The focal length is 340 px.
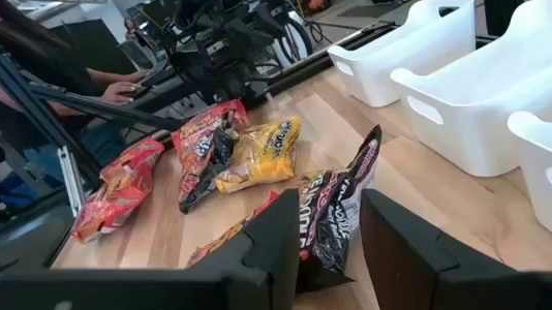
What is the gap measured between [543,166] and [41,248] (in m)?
0.759

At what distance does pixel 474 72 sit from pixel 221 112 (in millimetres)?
412

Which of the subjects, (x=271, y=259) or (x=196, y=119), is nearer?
(x=271, y=259)

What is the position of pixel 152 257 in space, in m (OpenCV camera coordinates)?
(-0.147, 0.123, 0.411)

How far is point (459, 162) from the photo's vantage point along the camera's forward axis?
11.78 inches

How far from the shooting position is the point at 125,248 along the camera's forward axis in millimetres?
454

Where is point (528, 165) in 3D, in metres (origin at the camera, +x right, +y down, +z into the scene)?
(0.164, 0.007, 0.204)

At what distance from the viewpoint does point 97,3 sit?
14.735 feet

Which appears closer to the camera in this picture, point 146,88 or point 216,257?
point 216,257

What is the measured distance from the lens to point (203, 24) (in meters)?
0.553

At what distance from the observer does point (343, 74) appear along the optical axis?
525 millimetres

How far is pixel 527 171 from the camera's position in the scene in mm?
208

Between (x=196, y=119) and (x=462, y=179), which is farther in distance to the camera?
(x=196, y=119)

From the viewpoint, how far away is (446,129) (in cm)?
28.9

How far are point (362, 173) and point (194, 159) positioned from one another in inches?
12.20

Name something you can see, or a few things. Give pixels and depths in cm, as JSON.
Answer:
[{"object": "table", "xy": [440, 204], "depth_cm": 28.0}, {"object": "dark packet", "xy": [337, 202], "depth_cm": 26.9}]

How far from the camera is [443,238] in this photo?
2.69 inches

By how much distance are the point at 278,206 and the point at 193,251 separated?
323 millimetres
